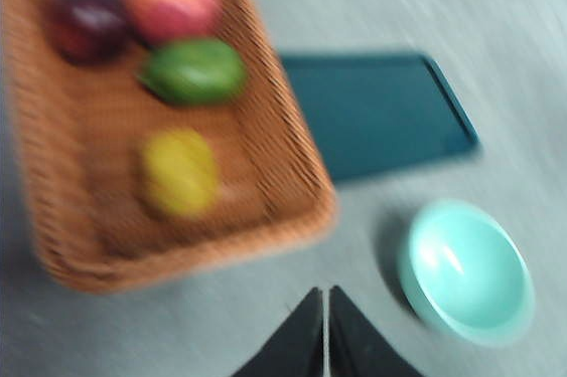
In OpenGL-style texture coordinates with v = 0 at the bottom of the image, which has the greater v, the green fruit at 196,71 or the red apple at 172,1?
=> the red apple
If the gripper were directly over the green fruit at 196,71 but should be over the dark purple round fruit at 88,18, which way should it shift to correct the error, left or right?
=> left
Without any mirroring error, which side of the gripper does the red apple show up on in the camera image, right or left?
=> left
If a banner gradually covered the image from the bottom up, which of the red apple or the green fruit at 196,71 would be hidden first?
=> the green fruit
